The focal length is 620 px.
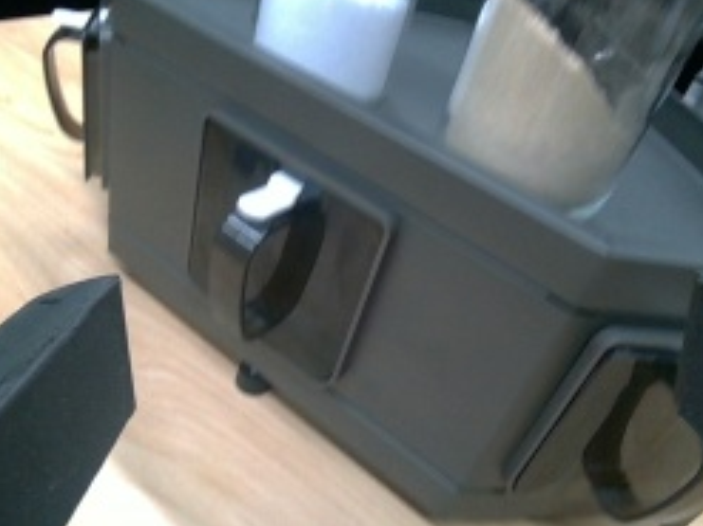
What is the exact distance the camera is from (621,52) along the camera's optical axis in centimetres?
15.8

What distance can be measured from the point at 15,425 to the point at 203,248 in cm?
16.0

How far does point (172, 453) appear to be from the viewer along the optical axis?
0.682 feet

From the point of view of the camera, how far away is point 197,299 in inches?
9.34

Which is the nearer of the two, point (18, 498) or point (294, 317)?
point (18, 498)

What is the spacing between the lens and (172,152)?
21.2 cm

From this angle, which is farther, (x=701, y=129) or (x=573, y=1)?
(x=701, y=129)

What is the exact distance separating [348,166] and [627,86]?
0.077 metres

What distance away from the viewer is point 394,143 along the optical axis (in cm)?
16.1

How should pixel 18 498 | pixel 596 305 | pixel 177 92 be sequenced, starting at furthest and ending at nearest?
pixel 177 92, pixel 596 305, pixel 18 498

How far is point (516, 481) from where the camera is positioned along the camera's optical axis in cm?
18.5

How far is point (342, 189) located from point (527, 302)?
0.194 feet

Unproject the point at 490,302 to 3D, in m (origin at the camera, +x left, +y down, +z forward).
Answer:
(-0.036, 0.010, 0.162)

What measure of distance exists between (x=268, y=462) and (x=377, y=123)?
12.3 cm

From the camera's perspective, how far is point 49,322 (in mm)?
76

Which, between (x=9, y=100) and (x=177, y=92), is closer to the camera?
(x=177, y=92)

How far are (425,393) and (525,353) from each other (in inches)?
1.50

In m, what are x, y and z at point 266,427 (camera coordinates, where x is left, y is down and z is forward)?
(0.031, 0.060, 0.225)

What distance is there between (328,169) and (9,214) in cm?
17.7

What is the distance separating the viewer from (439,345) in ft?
0.583

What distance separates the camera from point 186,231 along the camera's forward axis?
0.224m

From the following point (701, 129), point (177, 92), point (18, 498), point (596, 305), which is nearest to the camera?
point (18, 498)

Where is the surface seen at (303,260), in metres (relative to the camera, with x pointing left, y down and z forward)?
(0.015, -0.001, 0.189)
